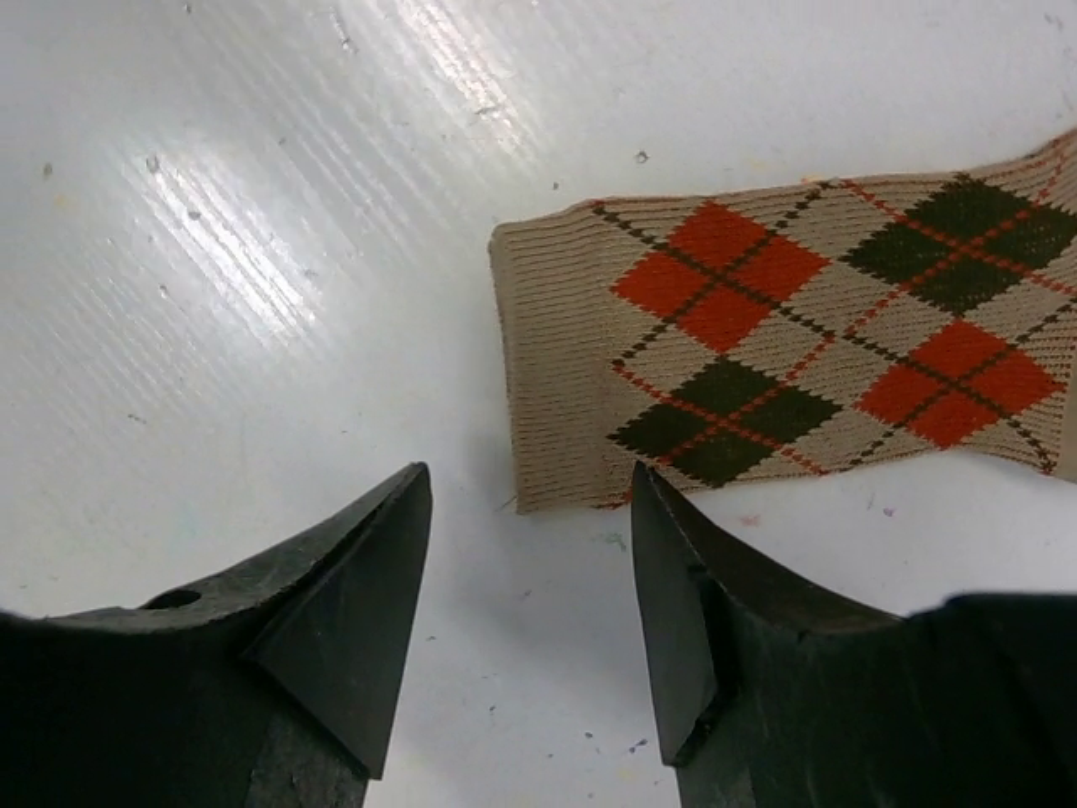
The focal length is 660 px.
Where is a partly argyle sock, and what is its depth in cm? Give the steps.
Position in the image: (838, 324)
Edge pixels: (783, 188), (799, 476)
Size in pixels = √((799 - 783)² + (476 - 188)²) = 288 px
Real size ≈ 7.5 cm
Depth = focal length × real size / size in pixels = 660 × 7.5 / 288 = 17.2 cm
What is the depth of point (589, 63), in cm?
15.8
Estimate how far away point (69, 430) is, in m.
0.17
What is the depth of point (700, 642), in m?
0.08
